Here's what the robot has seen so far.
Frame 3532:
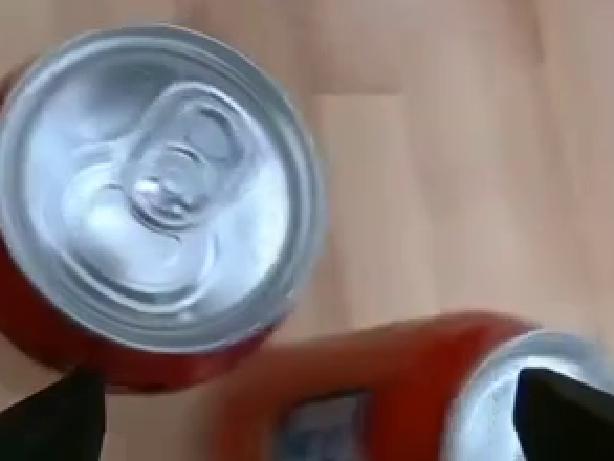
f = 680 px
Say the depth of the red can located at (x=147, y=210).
10 centimetres.

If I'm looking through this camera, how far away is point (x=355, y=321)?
26 centimetres.

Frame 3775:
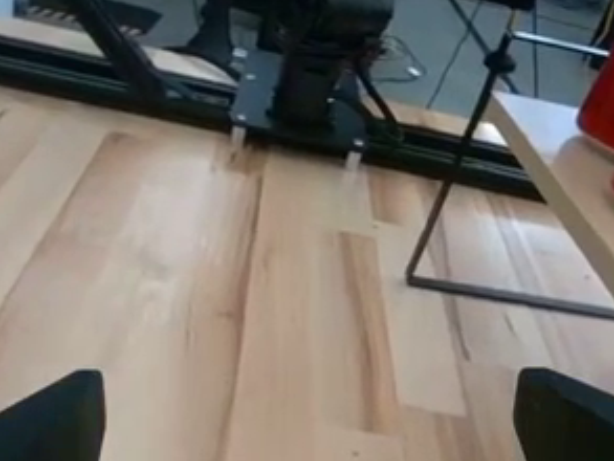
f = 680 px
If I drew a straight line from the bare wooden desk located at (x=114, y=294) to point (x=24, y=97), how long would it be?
28 centimetres.

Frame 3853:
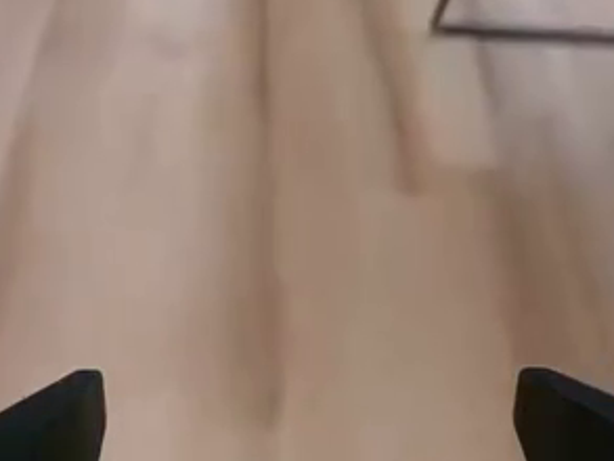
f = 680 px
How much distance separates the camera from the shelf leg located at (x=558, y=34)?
50 centimetres.

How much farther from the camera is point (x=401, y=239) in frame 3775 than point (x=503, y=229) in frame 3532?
24 centimetres.

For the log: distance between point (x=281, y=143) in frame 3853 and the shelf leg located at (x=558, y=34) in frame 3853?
24 centimetres.

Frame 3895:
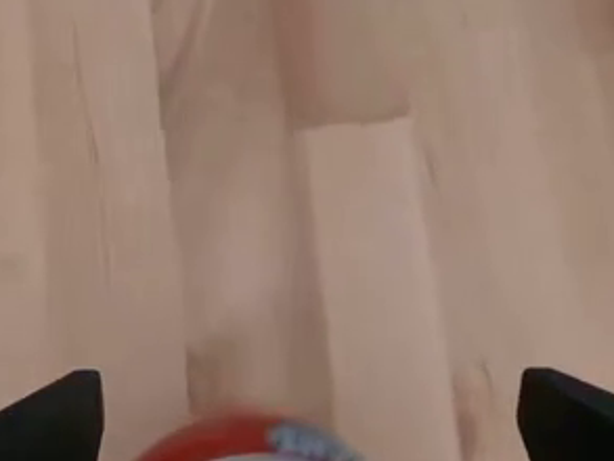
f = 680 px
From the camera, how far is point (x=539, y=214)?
26 centimetres.

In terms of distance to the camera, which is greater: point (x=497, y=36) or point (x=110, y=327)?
Point (x=497, y=36).

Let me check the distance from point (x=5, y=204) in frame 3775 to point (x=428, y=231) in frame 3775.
29 centimetres.

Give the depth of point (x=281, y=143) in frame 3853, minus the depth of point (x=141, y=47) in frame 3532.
28 centimetres.

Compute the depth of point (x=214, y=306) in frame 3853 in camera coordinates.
31 centimetres.

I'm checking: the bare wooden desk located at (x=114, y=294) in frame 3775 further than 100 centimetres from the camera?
No.

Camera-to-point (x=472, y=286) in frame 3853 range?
34 centimetres.

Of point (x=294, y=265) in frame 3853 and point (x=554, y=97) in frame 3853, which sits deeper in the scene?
Point (x=554, y=97) in frame 3853.

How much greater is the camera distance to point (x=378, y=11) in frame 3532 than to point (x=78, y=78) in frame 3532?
20 centimetres.

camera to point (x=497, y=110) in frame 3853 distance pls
44 centimetres.

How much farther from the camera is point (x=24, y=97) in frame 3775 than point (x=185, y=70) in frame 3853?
18 centimetres.

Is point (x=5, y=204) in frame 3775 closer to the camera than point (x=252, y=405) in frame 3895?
No.

